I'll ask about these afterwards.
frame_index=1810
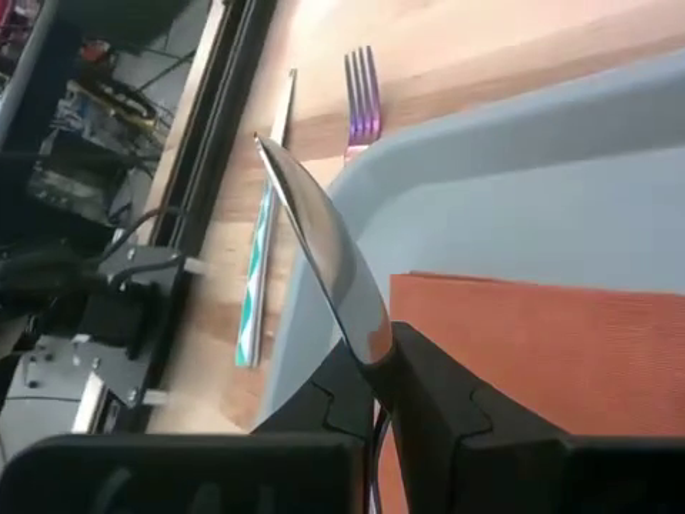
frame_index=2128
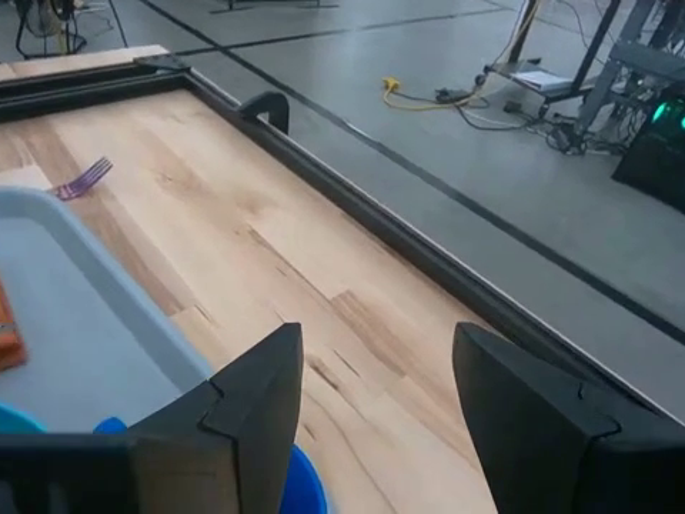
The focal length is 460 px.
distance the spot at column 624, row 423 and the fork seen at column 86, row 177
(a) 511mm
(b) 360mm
a
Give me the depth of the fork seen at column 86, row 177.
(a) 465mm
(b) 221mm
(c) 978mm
a
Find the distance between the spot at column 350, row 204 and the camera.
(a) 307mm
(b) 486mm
b
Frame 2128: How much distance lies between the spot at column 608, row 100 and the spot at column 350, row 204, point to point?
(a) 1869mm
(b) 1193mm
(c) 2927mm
c
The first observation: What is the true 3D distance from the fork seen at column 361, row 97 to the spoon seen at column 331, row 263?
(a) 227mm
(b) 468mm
a
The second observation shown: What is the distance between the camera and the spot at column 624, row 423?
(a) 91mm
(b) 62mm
b
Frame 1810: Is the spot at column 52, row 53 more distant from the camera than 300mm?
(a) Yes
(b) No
a
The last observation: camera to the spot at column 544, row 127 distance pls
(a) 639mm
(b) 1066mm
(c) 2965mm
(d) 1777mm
c
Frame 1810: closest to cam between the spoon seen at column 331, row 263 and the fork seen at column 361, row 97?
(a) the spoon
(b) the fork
a
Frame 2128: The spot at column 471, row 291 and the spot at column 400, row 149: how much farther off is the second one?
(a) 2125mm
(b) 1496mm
a
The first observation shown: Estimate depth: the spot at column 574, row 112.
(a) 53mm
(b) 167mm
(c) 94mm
b
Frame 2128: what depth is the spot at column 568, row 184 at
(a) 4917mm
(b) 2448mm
b
